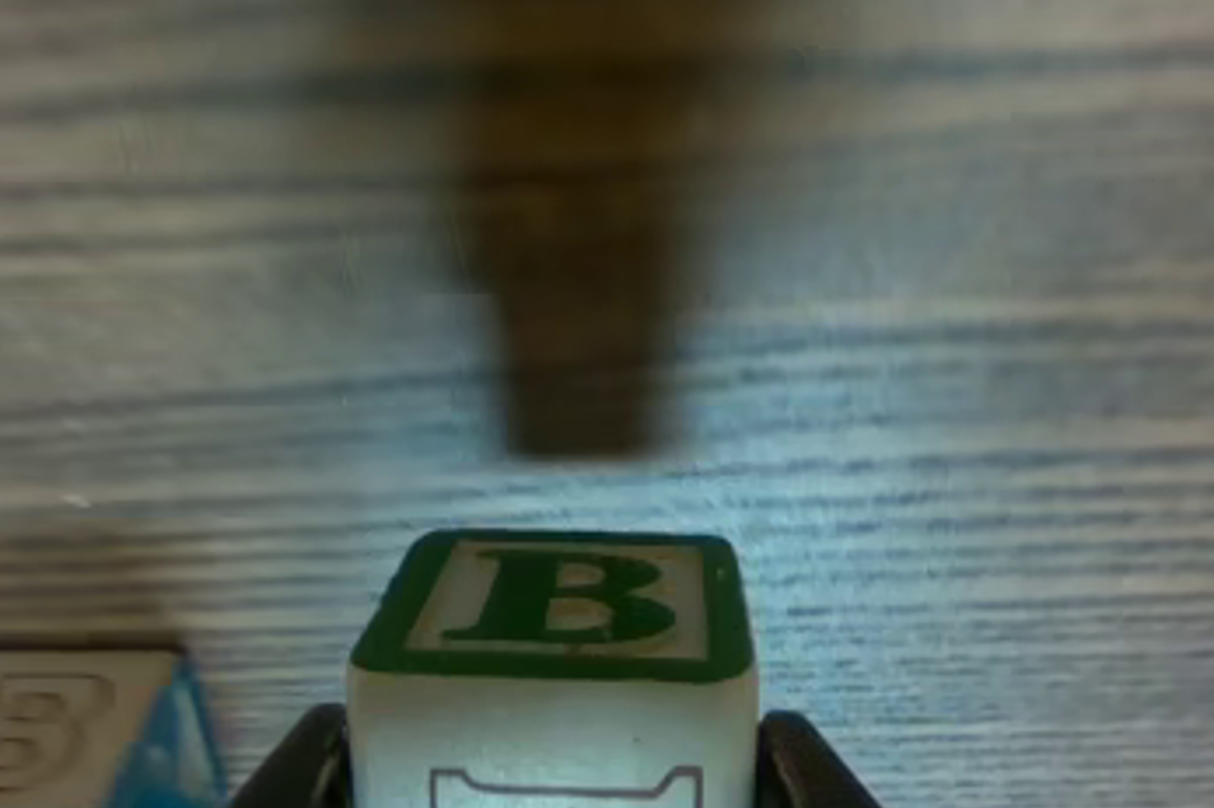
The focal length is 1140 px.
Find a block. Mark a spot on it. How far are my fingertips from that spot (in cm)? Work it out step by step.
Where the fingertips would meet: at (550, 776), depth: about 9.5 cm
Block: at (551, 680), depth: about 8.1 cm
Ahead = object depth - fingertip depth = 8.1 - 9.5 = -1.4 cm
Right of the fingertips: about 0.0 cm
Down from the fingertips: about -1.2 cm
Total distance = sqrt(ahead^2 + right^2 + down^2) = sqrt((-1.4)^2 + 0.0^2 + (-1.2)^2) = 1.8 cm
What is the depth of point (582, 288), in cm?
12.3
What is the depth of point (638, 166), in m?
0.116
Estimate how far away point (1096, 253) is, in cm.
11.7
